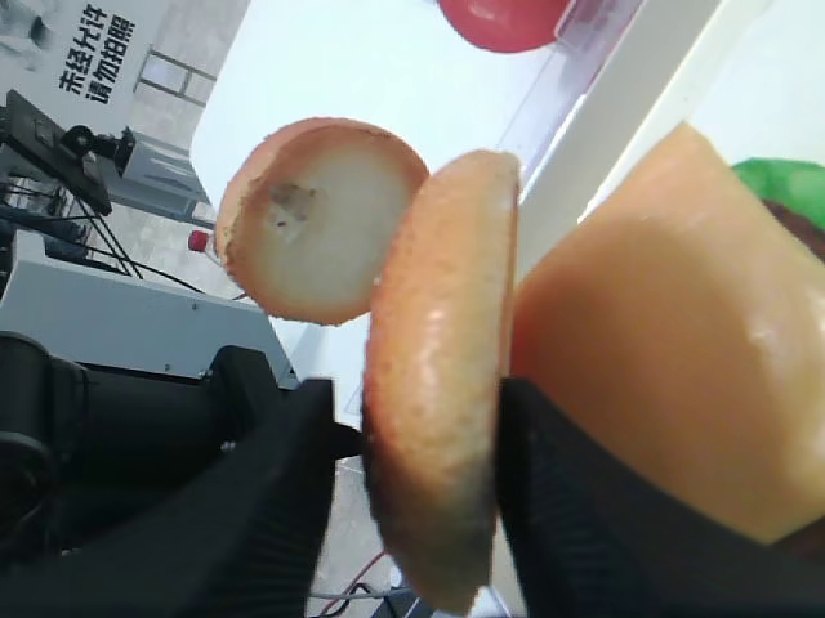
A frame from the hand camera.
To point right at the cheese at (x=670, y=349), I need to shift 59 mm to the right and 3 mm up.
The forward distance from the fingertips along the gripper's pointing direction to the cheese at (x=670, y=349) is 24 mm.
